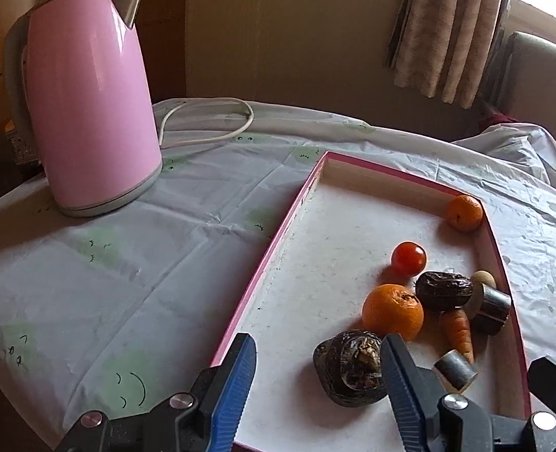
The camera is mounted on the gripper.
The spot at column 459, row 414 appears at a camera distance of 58mm.
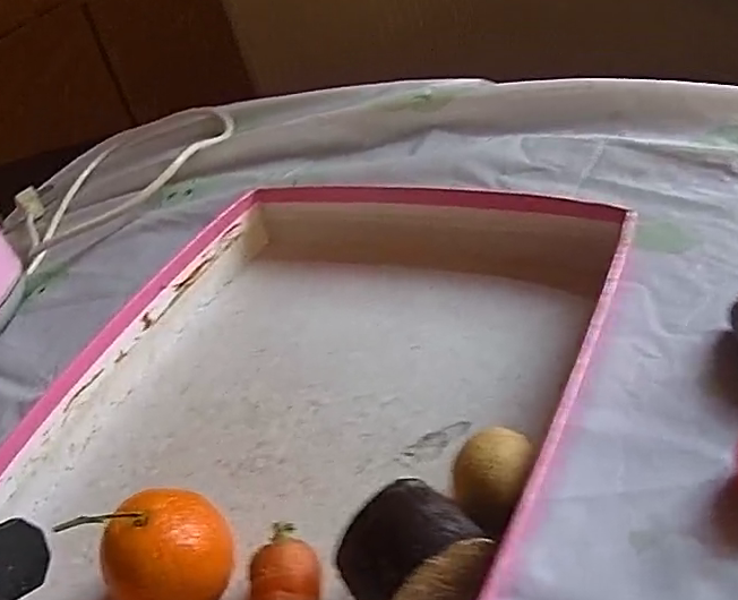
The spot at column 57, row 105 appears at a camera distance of 1303mm.
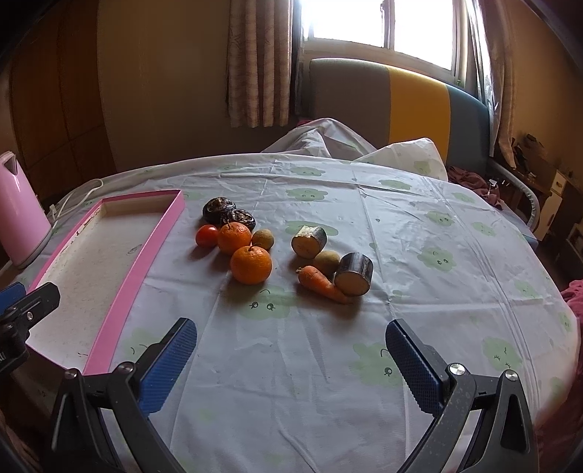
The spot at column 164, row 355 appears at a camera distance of 70mm.
